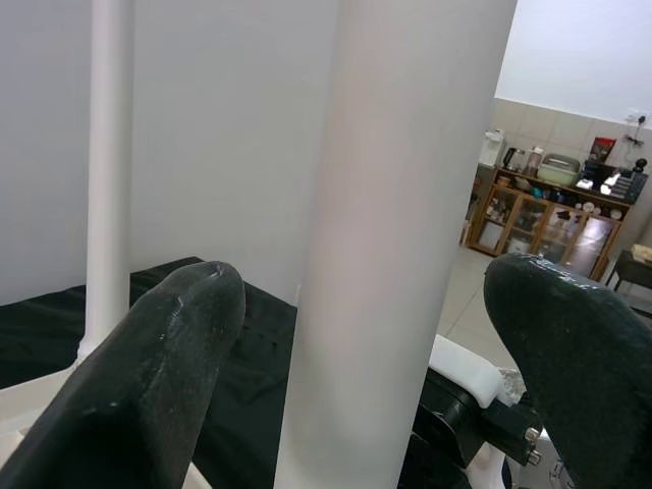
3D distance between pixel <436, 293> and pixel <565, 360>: 0.03 m
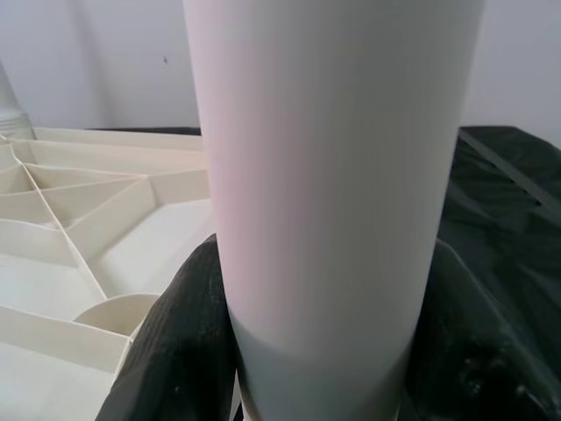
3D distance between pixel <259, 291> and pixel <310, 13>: 0.04 m
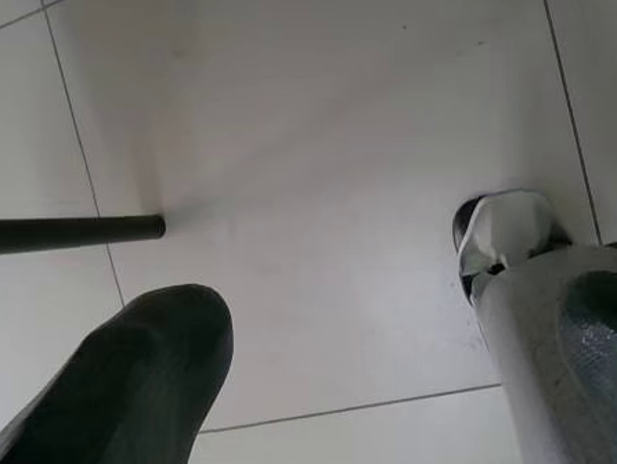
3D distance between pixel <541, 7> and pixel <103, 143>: 0.51 m
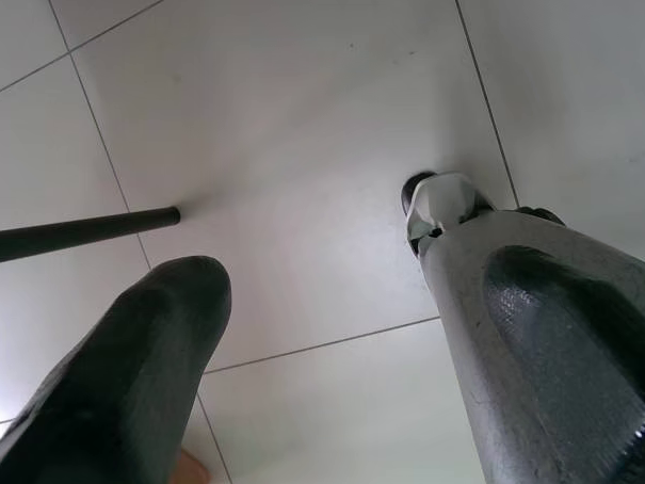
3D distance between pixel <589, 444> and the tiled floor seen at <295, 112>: 0.56 m
